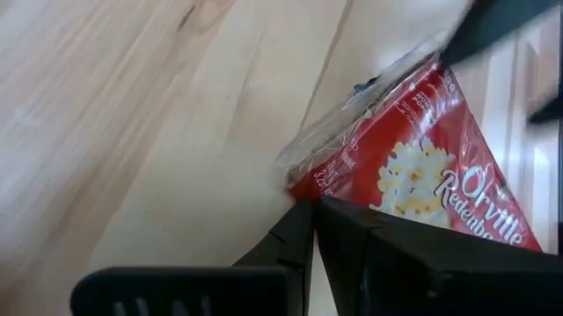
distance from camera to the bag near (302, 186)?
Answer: 4 in
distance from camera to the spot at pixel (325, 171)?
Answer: 4 in
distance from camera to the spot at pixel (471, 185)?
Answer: 5 in
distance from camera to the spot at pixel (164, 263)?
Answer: 4 in
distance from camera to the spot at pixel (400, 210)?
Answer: 5 in
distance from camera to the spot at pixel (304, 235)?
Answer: 3 in
